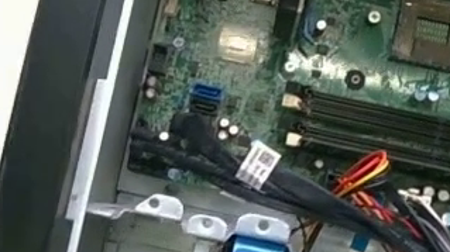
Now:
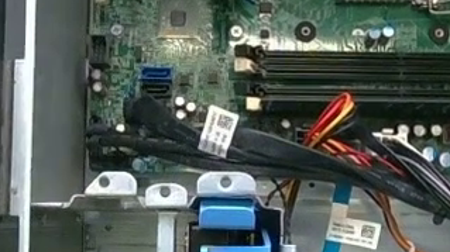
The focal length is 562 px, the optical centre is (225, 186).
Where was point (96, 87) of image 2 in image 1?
[149, 93]
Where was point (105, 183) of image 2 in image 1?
[154, 204]
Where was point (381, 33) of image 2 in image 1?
[426, 95]
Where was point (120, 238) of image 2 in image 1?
[143, 238]
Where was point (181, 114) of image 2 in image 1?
[222, 135]
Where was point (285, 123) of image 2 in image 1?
[319, 163]
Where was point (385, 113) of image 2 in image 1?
[415, 172]
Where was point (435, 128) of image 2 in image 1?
out of view
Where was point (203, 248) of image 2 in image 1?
out of view
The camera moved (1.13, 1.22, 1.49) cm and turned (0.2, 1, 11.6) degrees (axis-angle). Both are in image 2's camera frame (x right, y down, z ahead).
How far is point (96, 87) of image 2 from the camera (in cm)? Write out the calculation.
Match in image 1: (149, 93)
Lens distortion: small
Without the rotation = (149, 93) rotated by (-0.2, -1, -11.6) degrees = (122, 113)
Shift in x = 122 − 96 = 26 px
Pixels from centre = 122 − 225 = -103 px
Depth = (focal length × move right − pixels from centre × move ahead) / shift = (562 × 1.13 − (-103) × 1.49) / 26 = (635.06 − (-153.47)) / 26 = 788.53 / 26 = 30.3 cm
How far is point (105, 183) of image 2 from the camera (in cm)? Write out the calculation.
Match in image 1: (154, 204)
Lens distortion: small
Without the rotation = (154, 204) rotated by (-0.2, -1, -11.6) degrees = (149, 221)
Shift in x = 149 − 105 = 44 px
Pixels from centre = 149 − 225 = -76 px
Depth = (focal length × move right − pixels from centre × move ahead) / shift = (562 × 1.13 − (-76) × 1.49) / 44 = (635.06 − (-113.24)) / 44 = 748.3 / 44 = 17.0 cm
